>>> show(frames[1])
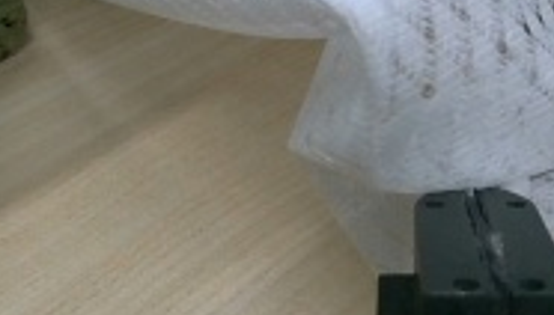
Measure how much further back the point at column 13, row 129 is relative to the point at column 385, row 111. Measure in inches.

by 2.1 in

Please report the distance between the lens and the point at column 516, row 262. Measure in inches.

Somewhere near 3.1 in.

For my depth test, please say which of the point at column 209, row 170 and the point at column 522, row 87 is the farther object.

Looks like the point at column 209, row 170.

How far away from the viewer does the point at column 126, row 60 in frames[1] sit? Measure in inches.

Estimated at 6.5 in.

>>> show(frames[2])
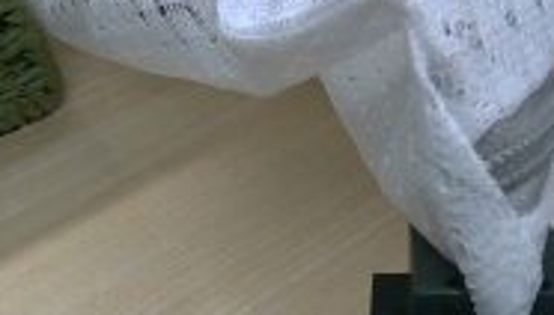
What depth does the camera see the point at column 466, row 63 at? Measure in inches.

The point at column 466, row 63 sits about 3.4 in away.

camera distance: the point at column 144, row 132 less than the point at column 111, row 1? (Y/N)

N

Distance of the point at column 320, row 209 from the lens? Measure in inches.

6.8 in, roughly.

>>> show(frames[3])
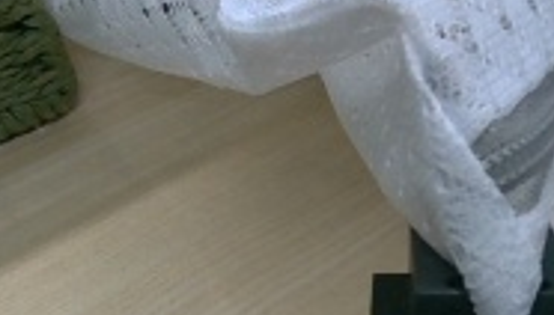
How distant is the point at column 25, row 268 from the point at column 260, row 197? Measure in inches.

About 2.3 in, straight-line.

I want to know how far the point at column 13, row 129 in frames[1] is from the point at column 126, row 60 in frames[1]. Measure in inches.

roughly 1.1 in

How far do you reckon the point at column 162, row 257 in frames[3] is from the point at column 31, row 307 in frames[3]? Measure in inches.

approx 1.2 in

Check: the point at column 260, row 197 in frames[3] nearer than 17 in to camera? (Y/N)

Y

